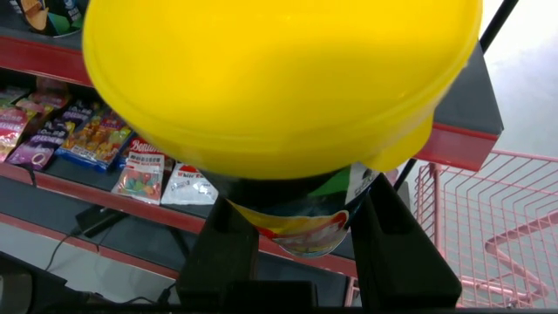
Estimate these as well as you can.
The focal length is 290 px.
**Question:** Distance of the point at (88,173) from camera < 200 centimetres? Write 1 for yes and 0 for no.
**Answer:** 1

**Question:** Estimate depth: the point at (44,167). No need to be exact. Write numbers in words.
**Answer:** Seventy-three centimetres.

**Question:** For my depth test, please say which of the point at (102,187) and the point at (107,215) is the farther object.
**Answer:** The point at (107,215).

